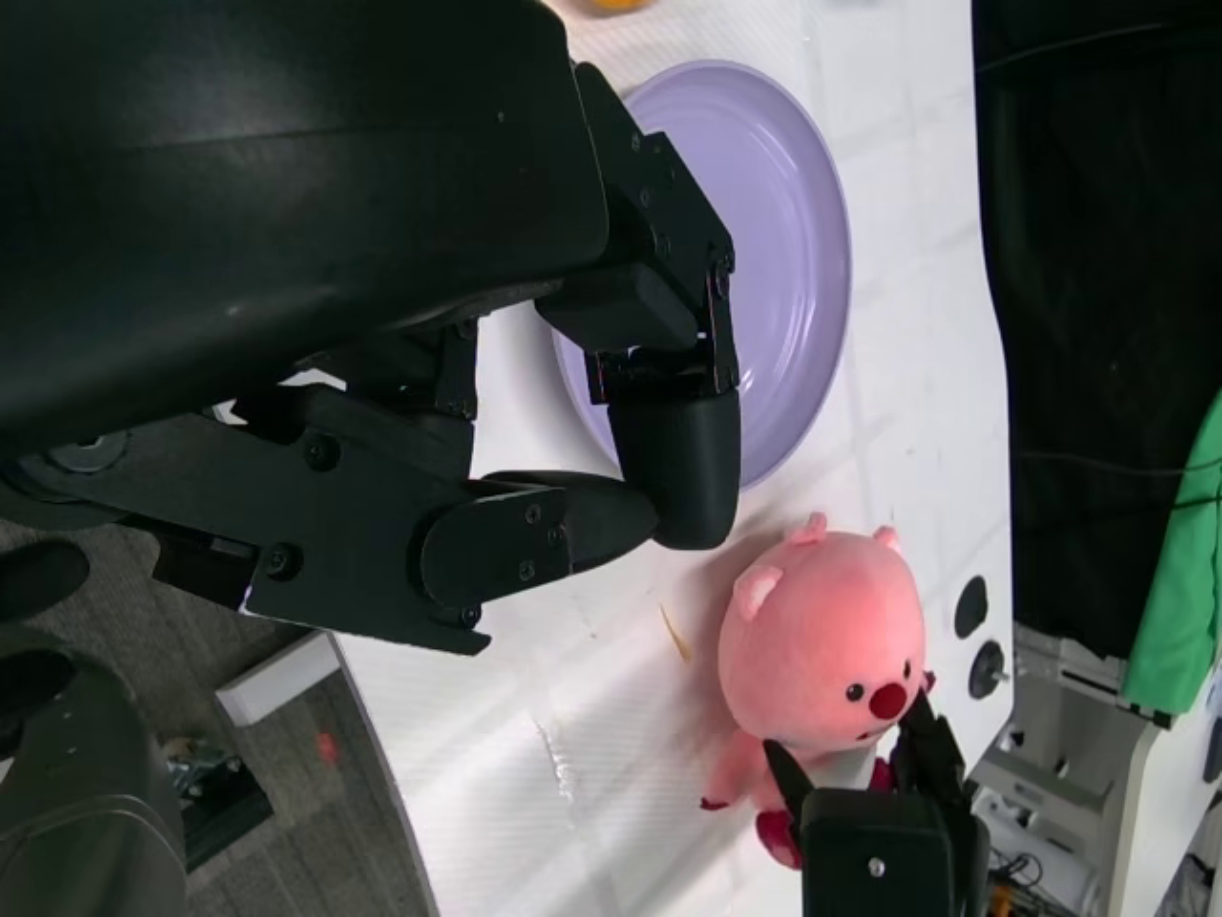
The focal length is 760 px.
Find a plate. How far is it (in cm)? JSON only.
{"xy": [753, 148], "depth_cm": 38.0}
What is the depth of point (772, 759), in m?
0.40
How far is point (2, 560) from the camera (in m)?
0.76
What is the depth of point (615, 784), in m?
0.42
